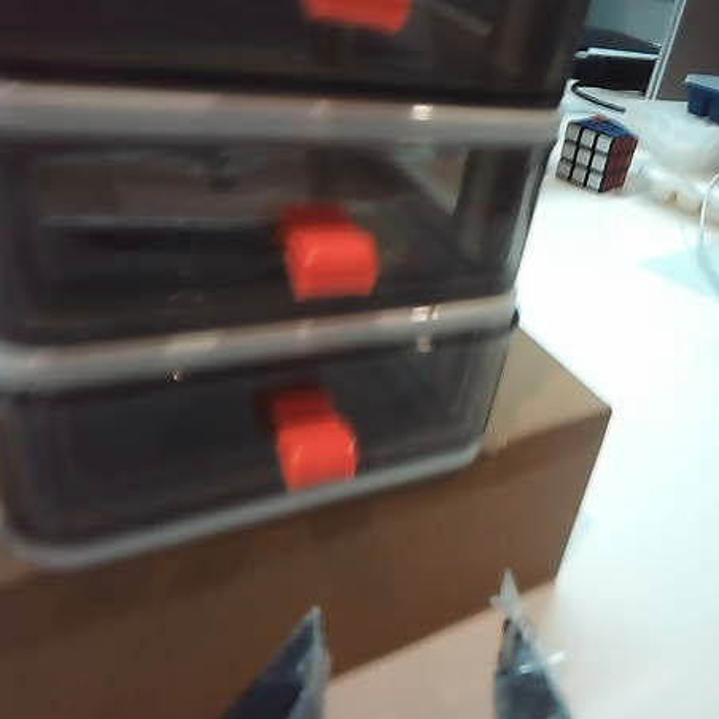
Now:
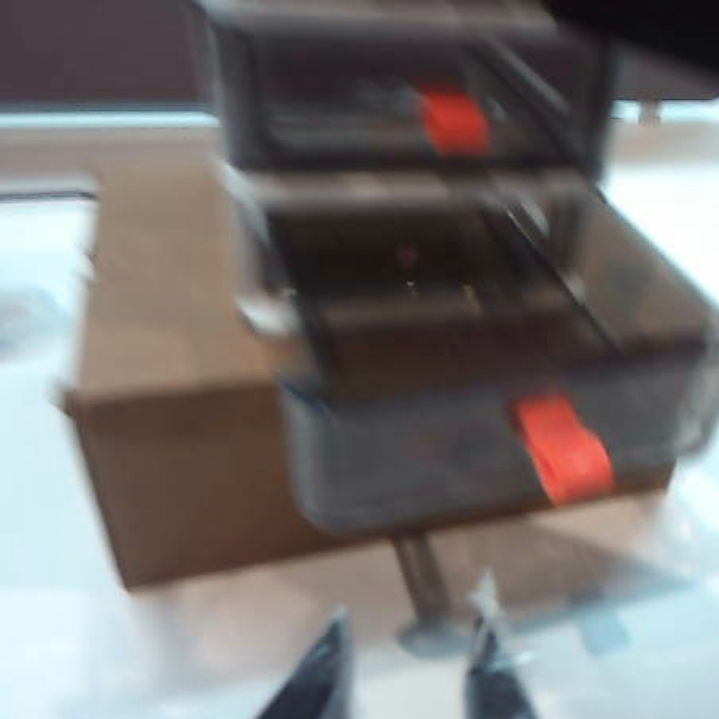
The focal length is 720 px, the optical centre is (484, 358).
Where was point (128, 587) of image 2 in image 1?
out of view
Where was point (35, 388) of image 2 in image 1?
out of view
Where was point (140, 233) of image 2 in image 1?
out of view
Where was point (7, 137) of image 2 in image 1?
out of view
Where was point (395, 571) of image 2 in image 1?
hidden
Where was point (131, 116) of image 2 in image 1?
out of view
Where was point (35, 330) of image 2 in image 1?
out of view
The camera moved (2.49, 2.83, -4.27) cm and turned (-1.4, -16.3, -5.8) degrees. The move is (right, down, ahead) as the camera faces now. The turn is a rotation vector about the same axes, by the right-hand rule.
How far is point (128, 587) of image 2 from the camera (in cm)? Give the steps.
Same point in image 1: out of view, so can't triangulate
Estimated depth ~ 27.6 cm
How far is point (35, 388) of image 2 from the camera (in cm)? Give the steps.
Same point in image 1: out of view, so can't triangulate
Estimated depth ~ 35.9 cm
